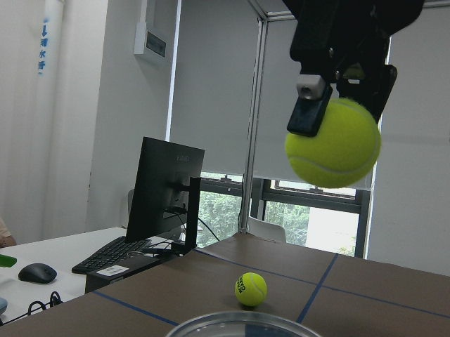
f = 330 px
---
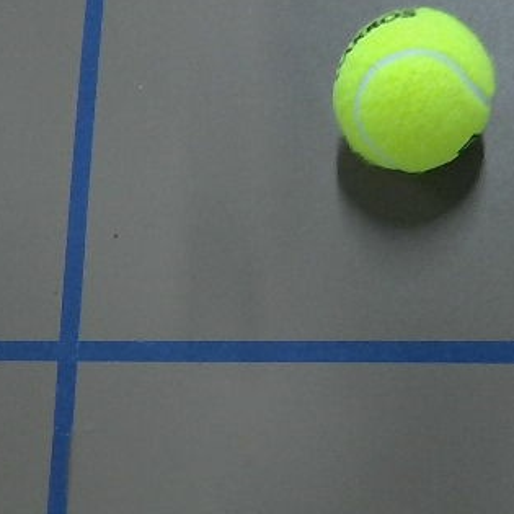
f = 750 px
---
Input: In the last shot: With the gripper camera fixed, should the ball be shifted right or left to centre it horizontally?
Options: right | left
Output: left
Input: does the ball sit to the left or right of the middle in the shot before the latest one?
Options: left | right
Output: right
